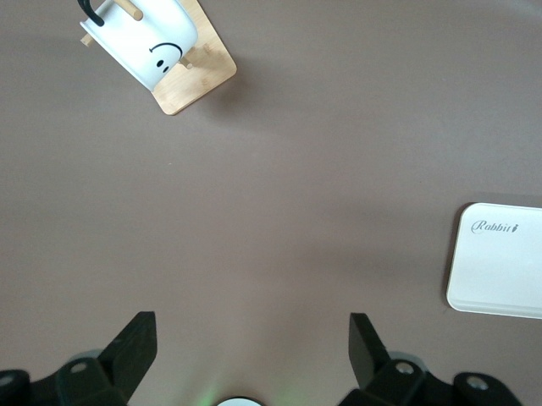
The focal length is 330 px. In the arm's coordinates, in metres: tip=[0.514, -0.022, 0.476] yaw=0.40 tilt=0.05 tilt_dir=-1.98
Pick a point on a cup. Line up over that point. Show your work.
Cup: at (145, 38)
Going straight down, the gripper lands at: (278, 207)
Gap right in the picture ≈ -0.125 m
Gap up in the picture ≈ 0.213 m
Picture right, in the arm's axes = (cos(yaw), sin(yaw)) = (cos(0.40), sin(0.40)) = (0.921, 0.389)
Picture up, in the arm's axes = (-sin(yaw), cos(yaw)) = (-0.389, 0.921)
Move = gap right × picture right + gap up × picture up = -0.125 × (0.921, 0.389) + 0.213 × (-0.389, 0.921) = (-0.198, 0.148) m
Target = tip + move = (0.514, -0.022) + (-0.198, 0.148) = (0.316, 0.126) m
Length of the move = √((-0.198)² + 0.148²) = 0.247 m
Already lined up (within 0.02 m)? 0.247 ≥ 0.02, so no
